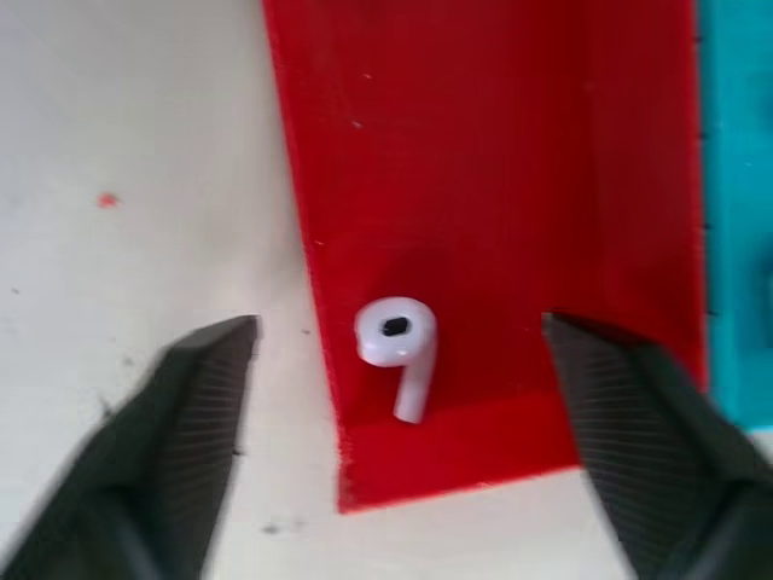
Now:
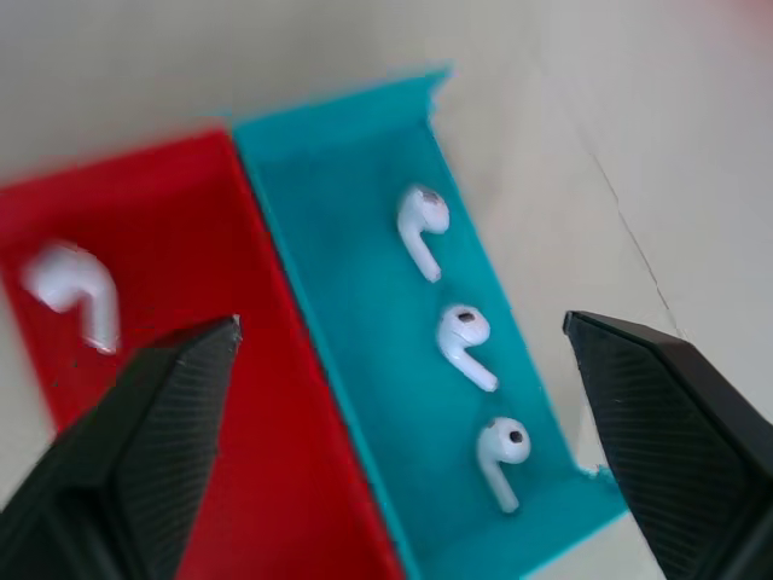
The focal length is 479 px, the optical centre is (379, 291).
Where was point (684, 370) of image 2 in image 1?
on the gripper
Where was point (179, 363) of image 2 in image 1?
on the gripper
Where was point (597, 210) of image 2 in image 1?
out of view
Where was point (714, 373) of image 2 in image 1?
on the gripper
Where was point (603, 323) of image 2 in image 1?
on the gripper
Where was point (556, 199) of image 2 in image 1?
out of view
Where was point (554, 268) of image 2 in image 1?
out of view
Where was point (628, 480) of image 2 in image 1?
on the gripper
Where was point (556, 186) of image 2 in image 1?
out of view
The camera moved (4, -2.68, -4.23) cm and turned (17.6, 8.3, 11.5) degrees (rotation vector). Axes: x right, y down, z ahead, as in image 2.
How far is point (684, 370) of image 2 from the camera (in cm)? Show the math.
Match in image 1: it moves with the camera, so can't triangulate
Estimated depth ≈ 6.8 cm
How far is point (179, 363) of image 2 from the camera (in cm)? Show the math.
Match in image 1: it moves with the camera, so can't triangulate
Estimated depth ≈ 7.2 cm
